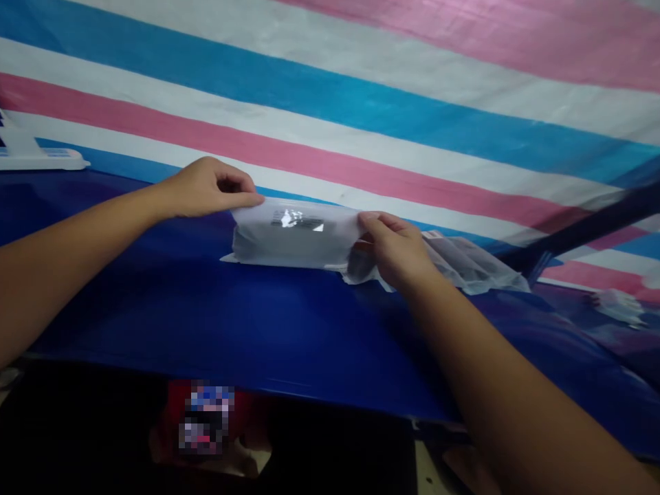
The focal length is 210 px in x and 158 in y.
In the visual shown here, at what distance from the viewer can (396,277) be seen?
11.40 inches

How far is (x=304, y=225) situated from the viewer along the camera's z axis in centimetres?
27.4

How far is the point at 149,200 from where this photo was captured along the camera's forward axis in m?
0.16

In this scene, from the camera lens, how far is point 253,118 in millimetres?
344

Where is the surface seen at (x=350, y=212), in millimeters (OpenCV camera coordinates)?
(24, -61, 306)

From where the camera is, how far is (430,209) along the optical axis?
0.55 meters

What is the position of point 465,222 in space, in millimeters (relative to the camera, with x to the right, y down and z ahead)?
(282, -74, 589)

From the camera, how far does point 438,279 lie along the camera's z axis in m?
0.28

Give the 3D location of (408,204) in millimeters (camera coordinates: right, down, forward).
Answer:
(158, -124, 537)

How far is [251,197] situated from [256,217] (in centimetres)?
3.5

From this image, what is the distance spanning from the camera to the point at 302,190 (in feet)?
1.54

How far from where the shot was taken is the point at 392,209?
0.53 meters

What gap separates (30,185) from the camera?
24.1 cm

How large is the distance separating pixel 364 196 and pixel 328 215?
0.24m
